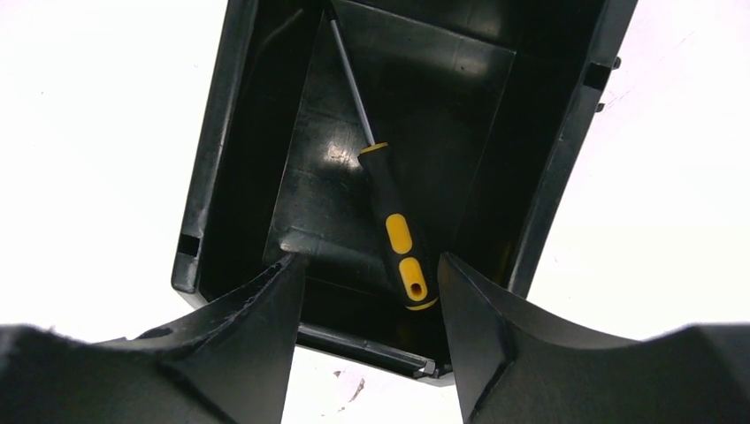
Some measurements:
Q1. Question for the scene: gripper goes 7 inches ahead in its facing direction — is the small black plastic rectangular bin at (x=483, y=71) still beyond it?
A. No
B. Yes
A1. A. No

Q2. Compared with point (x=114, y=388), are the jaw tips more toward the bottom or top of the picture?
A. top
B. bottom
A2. A. top

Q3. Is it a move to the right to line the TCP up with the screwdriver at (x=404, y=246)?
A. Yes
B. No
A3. A. Yes

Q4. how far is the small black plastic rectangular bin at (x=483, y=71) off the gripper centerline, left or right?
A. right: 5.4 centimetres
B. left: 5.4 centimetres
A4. A. right: 5.4 centimetres

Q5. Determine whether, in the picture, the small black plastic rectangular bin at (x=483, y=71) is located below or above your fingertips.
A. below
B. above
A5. B. above

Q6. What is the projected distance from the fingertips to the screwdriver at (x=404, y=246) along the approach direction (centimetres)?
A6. 2.0 centimetres

